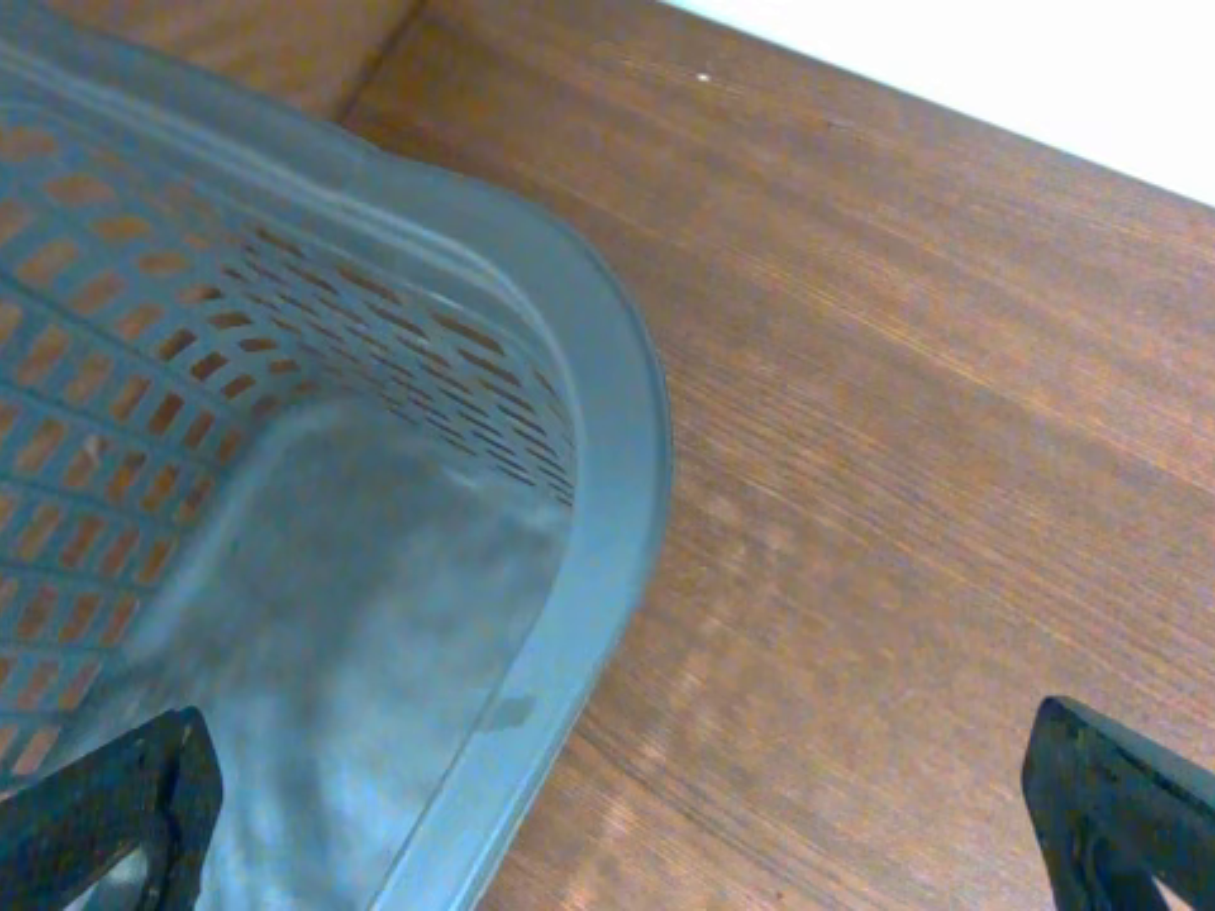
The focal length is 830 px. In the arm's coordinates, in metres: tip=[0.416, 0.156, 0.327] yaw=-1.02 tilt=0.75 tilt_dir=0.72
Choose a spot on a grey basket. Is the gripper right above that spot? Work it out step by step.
Grey basket: at (132, 264)
Spot straight below the gripper: (729, 711)
Gap right in the picture ≈ -0.239 m
Gap up in the picture ≈ 0.180 m
Picture right, in the arm's axes = (cos(yaw), sin(yaw)) = (cos(-1.02), sin(-1.02)) = (0.523, -0.852)
Picture up, in the arm's axes = (-sin(yaw), cos(yaw)) = (0.852, 0.523)
Move = gap right × picture right + gap up × picture up = -0.239 × (0.523, -0.852) + 0.180 × (0.852, 0.523) = (0.028, 0.298) m
Goal = tip + move = (0.416, 0.156) + (0.028, 0.298) = (0.444, 0.454) m
Length of the move = √(0.028² + 0.298²) = 0.299 m
Lined up (within 0.02 m)? 0.299 ≥ 0.02, so no
